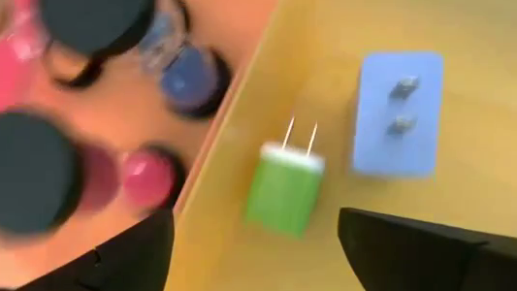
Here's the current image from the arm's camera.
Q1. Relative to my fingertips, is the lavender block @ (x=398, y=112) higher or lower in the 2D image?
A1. higher

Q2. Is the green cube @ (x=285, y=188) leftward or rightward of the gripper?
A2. right

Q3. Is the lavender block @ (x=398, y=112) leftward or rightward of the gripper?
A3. right

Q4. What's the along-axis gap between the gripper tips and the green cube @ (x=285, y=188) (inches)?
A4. ~1.5 in

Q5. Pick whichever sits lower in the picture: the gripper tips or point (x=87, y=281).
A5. point (x=87, y=281)

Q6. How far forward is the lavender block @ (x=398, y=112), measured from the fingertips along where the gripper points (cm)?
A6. ~1.8 cm

